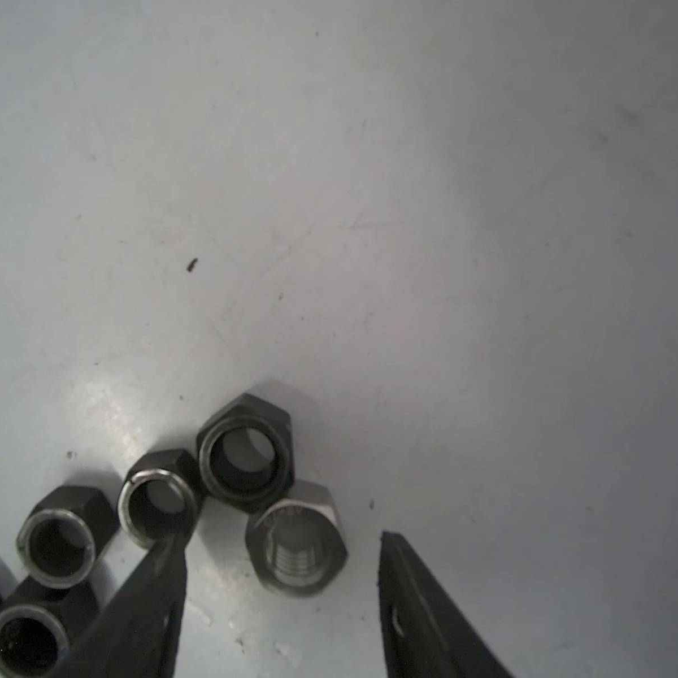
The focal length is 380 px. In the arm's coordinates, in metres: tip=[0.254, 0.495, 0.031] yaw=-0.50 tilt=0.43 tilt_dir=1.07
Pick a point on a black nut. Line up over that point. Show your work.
Black nut: at (158, 507)
Going straight down, the gripper lands at: (287, 544)
Offset right in the picture: about -0.035 m
Offset up in the picture: about 0.007 m
Picture right, in the arm's axes = (cos(yaw), sin(yaw)) = (cos(-0.50), sin(-0.50)) = (0.878, -0.479)
Picture up, in the arm's axes = (-sin(yaw), cos(yaw)) = (0.479, 0.878)
Move = offset right * picture right + offset up * picture up = -0.035 * (0.878, -0.479) + 0.007 * (0.479, 0.878) = (-0.027, 0.023) m
Goal = tip + move = (0.254, 0.495) + (-0.027, 0.023) = (0.227, 0.518) m
Distance to move = sqrt((-0.027)^2 + 0.023^2) = 0.035 m
Lined up before the move (within 0.02 m)? 0.035 >= 0.02, so no
